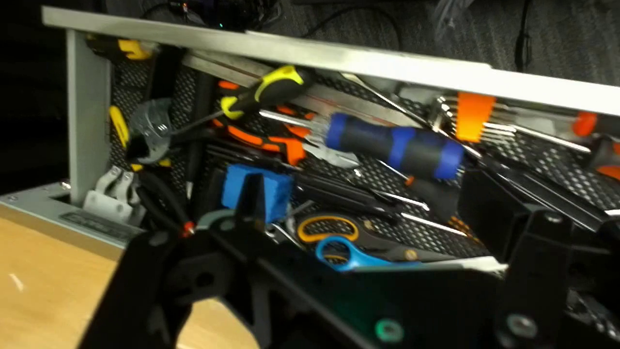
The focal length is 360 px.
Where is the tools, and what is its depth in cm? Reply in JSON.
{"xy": [402, 147], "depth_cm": 30.8}
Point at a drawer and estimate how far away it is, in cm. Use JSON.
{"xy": [387, 65], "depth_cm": 30.5}
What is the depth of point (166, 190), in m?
0.408
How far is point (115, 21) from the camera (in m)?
0.366
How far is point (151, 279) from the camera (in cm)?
8.9
